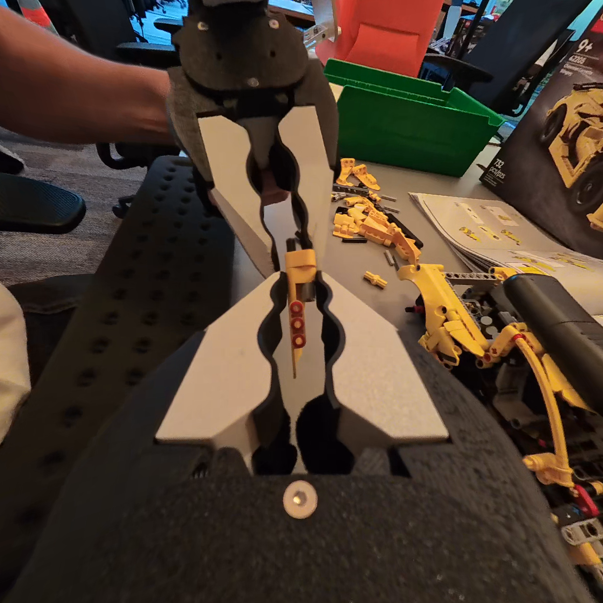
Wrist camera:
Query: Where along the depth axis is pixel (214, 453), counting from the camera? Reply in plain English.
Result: Estimated at 62 millimeters.
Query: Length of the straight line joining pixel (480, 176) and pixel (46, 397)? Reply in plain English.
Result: Somewhere around 678 millimeters.
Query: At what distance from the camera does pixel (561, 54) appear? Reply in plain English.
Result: About 2614 millimeters.
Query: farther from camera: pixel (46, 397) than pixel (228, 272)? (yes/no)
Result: no
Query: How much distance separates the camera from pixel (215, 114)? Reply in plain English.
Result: About 158 millimeters from the camera.
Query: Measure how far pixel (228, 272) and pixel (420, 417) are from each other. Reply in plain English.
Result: ~198 millimeters
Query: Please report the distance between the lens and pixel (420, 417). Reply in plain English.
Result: Somewhere near 67 millimeters.
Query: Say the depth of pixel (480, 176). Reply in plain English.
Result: Around 537 millimeters.
